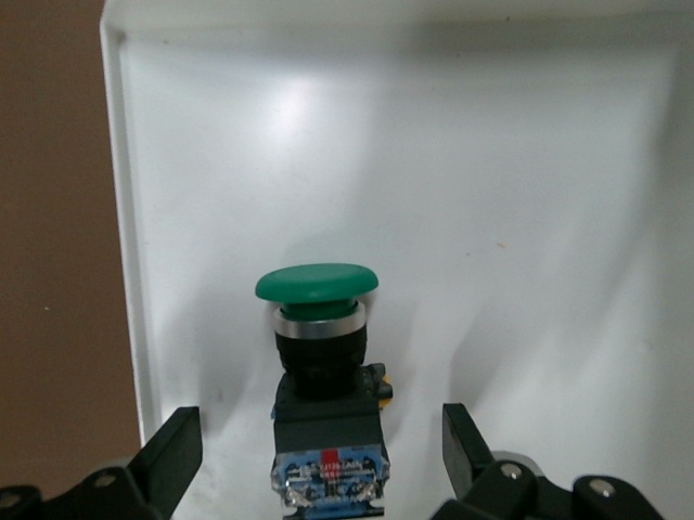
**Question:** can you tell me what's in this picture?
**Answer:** a green mushroom-style push button with a black body and a clear bluish part at the bottom sits in a white tray, with two black gripper fingers on either side and a brown surface at the left.

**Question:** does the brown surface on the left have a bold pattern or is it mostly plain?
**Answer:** it's mostly plain brown, with just a tiny light speck or so.

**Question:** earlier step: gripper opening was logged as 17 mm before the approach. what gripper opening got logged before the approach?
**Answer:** it was logged as 17 mm.

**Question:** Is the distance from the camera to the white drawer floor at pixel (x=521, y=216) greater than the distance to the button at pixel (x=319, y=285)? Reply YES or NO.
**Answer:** YES

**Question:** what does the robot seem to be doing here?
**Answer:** reaching for a push button switch

